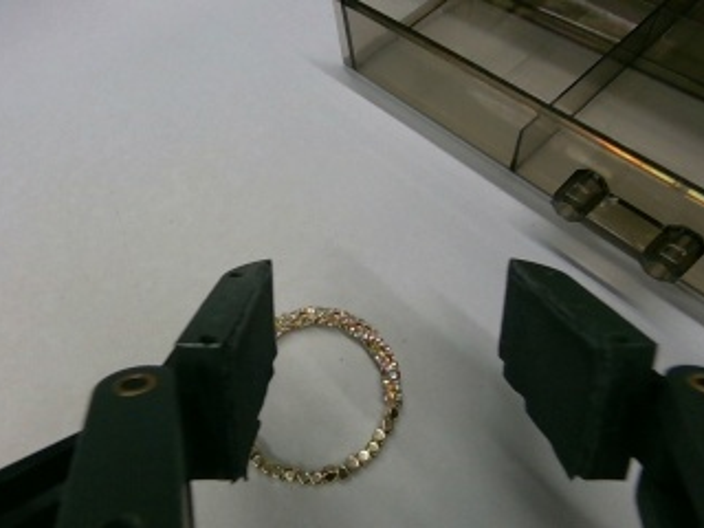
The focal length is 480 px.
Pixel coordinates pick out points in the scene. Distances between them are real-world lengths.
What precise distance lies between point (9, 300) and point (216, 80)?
10.6cm

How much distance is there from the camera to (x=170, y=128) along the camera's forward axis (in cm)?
17.5

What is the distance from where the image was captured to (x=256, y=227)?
148 millimetres

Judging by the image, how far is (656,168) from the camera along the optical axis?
10.6cm

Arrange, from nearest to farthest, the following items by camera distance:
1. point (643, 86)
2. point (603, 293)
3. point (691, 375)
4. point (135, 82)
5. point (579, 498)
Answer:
1. point (691, 375)
2. point (579, 498)
3. point (603, 293)
4. point (643, 86)
5. point (135, 82)

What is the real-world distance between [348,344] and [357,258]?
2.6 centimetres

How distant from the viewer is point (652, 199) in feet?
0.366

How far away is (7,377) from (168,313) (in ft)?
0.154

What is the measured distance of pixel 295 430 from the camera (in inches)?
4.56

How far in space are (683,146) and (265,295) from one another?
13.7 centimetres

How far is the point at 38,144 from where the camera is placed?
0.588ft

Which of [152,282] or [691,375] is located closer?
[691,375]

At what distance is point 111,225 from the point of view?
6.09 inches

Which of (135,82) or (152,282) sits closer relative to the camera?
(152,282)

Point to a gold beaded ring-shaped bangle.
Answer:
[388, 381]

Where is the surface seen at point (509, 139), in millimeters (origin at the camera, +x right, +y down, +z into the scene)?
(45, -36, 137)

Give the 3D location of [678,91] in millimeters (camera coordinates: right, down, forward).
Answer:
(106, -56, 156)

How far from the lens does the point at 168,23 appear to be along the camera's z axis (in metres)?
0.210
